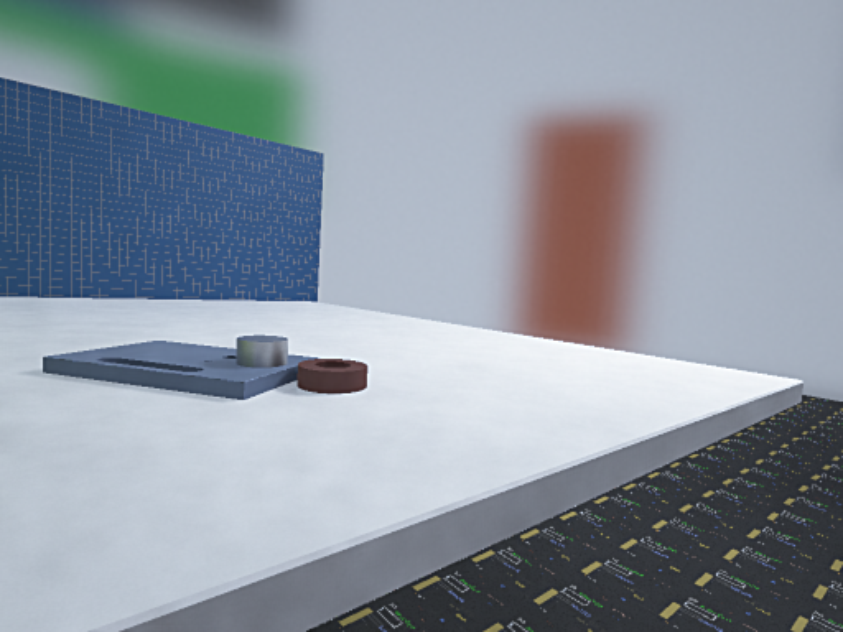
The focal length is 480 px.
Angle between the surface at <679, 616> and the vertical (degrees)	90
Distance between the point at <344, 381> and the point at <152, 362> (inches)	7
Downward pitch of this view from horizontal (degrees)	5
